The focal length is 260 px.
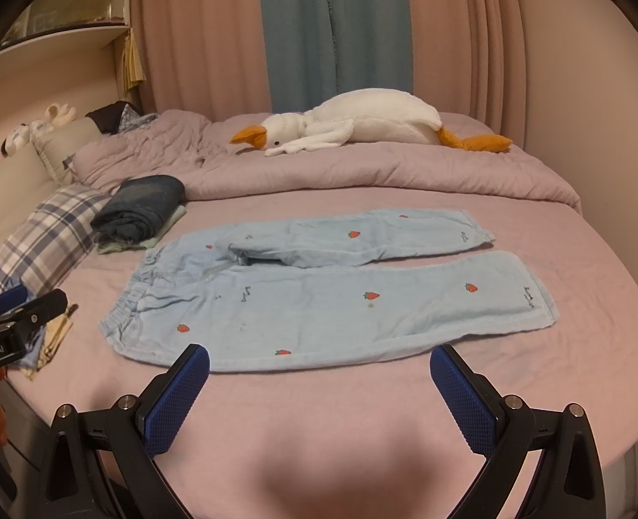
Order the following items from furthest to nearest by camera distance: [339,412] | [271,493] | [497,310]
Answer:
[497,310] → [339,412] → [271,493]

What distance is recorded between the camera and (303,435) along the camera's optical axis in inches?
8.10

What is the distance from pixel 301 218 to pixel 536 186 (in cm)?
64.2

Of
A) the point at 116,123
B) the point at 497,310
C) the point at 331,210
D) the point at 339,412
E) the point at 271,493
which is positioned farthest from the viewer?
the point at 116,123

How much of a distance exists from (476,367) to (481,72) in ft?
4.950

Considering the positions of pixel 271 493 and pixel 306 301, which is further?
pixel 306 301

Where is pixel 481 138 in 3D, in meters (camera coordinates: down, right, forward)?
(-0.399, 0.524, 0.675)

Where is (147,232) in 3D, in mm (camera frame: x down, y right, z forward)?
(-64, -385, 505)

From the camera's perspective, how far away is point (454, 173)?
0.568 metres

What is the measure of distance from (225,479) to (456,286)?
36.1 cm

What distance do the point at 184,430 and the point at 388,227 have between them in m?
0.431

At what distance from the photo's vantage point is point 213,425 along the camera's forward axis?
0.213 meters

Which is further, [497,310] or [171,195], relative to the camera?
[171,195]

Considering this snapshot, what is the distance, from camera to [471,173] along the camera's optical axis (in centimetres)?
56.0

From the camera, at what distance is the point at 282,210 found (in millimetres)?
567

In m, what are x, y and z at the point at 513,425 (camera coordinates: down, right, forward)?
(0.046, 0.055, 0.048)

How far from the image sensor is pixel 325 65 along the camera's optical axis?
1.069m

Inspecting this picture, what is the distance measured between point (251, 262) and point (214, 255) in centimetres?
6.9

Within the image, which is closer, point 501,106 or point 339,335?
point 339,335

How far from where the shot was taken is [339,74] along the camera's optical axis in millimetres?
1102

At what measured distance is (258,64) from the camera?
110.4cm

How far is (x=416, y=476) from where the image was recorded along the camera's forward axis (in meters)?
0.159

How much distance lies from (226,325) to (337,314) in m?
0.142
